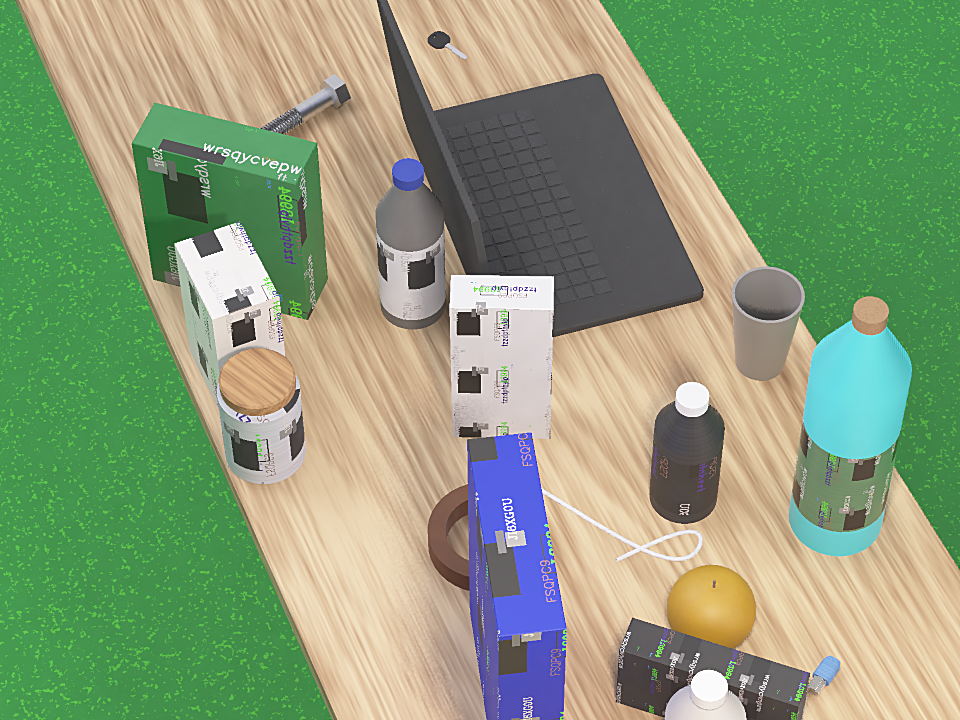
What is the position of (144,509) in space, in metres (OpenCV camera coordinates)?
(-0.452, 0.201, 3.622)

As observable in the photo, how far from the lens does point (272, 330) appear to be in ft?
8.28

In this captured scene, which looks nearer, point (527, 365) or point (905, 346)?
point (527, 365)

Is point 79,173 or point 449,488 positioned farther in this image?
point 79,173

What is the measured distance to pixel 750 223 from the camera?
12.890 feet

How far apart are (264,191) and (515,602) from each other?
575 mm

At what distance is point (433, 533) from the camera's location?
2.50m

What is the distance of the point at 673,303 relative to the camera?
2.69m

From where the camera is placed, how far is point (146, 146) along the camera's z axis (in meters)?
2.56

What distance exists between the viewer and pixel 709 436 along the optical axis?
8.022ft

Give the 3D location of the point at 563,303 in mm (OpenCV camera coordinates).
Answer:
(83, -56, 2682)

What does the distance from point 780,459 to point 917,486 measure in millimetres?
1106

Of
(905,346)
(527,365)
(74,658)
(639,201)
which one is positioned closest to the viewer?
(527,365)

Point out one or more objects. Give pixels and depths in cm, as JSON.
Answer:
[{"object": "box", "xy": [513, 583], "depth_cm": 217.2}]

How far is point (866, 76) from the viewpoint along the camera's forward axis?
13.484 ft

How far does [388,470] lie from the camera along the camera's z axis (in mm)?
2573

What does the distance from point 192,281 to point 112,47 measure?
1.677 ft

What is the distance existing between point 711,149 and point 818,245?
238 millimetres
